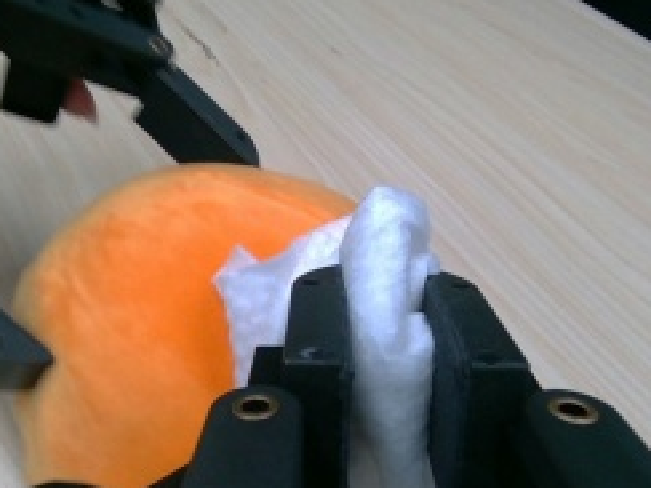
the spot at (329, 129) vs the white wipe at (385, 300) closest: The white wipe at (385, 300).
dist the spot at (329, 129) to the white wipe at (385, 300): 27 centimetres.
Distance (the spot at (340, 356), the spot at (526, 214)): 27 centimetres.
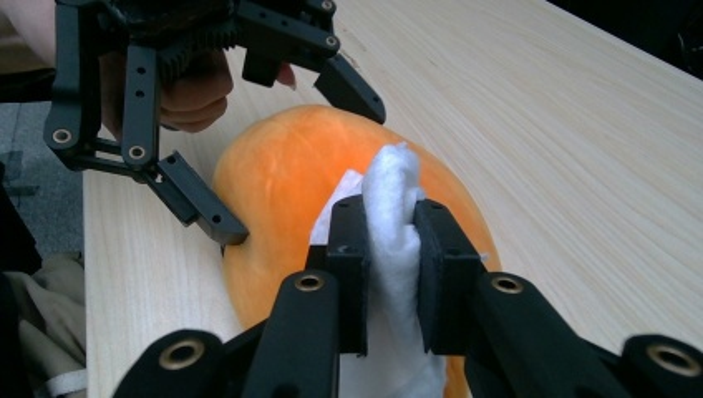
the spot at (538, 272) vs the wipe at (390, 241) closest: The wipe at (390, 241).
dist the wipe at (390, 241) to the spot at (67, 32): 15 centimetres.
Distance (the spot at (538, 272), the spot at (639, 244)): 8 centimetres.
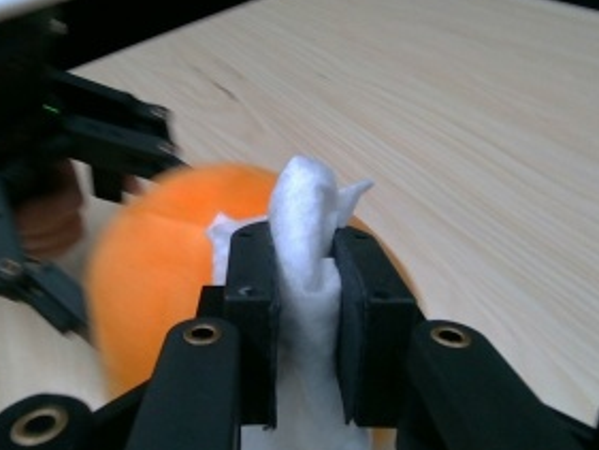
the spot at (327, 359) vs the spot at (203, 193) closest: The spot at (327, 359).
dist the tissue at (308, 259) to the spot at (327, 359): 2 centimetres.
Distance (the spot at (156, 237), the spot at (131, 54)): 47 centimetres.
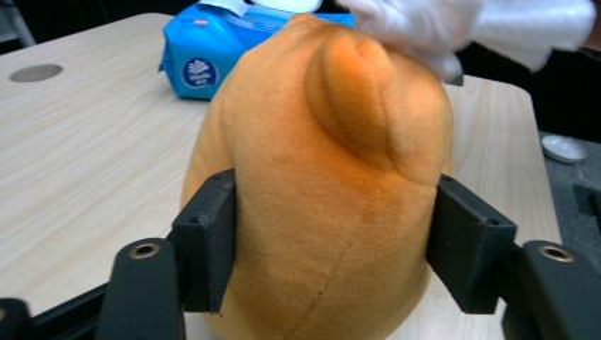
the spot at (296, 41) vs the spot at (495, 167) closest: The spot at (296, 41).
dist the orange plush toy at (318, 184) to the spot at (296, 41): 4 centimetres.
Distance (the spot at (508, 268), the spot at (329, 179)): 5 centimetres.
